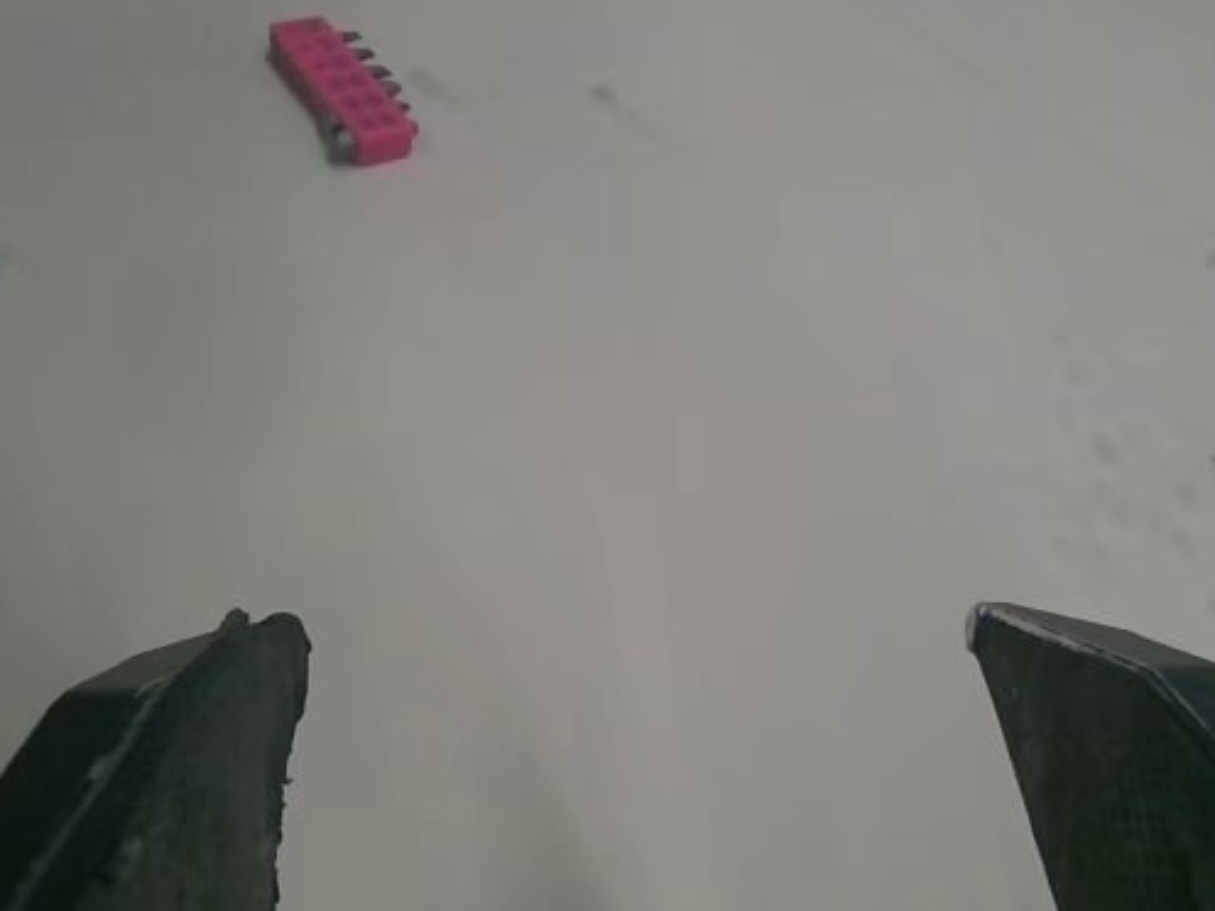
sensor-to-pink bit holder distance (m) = 0.234
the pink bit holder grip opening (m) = 0.023
